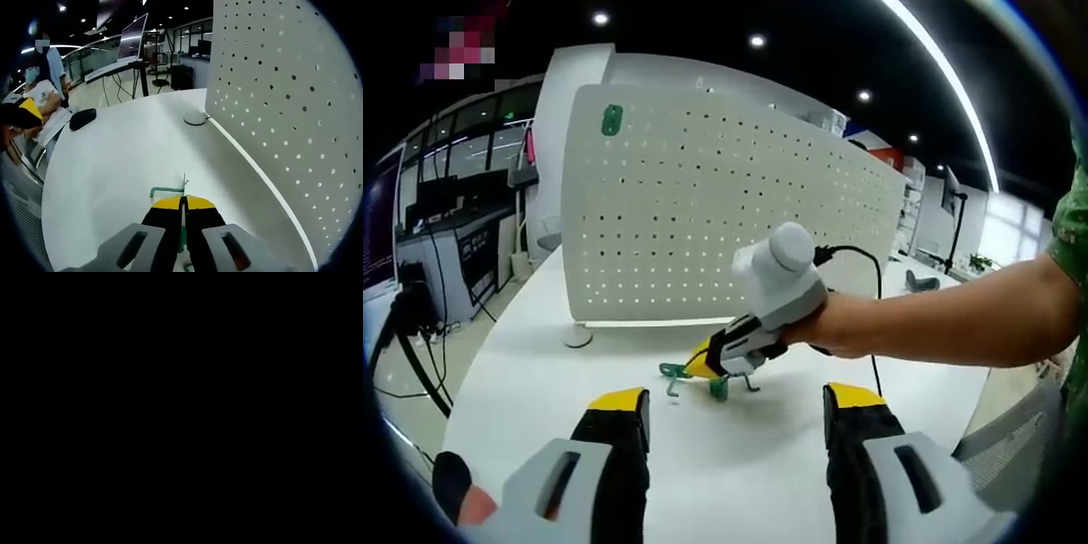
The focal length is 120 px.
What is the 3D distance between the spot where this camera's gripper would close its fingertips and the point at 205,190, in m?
0.030

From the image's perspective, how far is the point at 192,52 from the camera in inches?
81.77

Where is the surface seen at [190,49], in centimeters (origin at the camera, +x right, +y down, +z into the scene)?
(14.8, -196.8, 203.0)

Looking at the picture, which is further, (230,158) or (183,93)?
(183,93)

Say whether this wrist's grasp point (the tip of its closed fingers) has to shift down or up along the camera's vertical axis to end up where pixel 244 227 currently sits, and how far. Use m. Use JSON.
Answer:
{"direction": "down", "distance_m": 0.054}

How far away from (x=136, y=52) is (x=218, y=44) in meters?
0.416

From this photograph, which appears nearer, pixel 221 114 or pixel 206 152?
pixel 206 152

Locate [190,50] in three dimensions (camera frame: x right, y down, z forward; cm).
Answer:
(14.8, -193.1, 205.2)

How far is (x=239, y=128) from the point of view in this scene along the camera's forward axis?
18.9 centimetres

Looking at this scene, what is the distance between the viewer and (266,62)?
0.325 ft

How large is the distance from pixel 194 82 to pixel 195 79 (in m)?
0.089

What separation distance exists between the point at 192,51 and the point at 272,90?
268.6 cm

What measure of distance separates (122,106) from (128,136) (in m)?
0.156

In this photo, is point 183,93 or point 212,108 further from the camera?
point 183,93

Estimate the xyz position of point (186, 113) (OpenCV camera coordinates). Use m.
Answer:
(0.006, -0.065, 0.287)

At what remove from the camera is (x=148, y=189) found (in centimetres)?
14.7

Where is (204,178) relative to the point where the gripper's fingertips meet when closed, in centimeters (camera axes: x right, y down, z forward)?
(1.9, -0.1, 3.5)

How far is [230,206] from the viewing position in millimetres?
130

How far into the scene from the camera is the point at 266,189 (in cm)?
14.2

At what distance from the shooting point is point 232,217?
0.388ft

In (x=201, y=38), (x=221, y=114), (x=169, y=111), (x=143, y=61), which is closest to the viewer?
(x=221, y=114)

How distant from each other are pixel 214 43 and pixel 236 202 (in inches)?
10.47

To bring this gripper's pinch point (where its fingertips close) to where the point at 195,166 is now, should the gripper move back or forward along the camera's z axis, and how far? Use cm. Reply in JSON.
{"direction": "forward", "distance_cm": 4.9}

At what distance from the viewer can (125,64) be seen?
385mm

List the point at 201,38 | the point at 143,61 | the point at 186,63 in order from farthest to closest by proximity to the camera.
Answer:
1. the point at 201,38
2. the point at 186,63
3. the point at 143,61

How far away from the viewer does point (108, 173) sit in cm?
15.6

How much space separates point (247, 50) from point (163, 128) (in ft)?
0.687
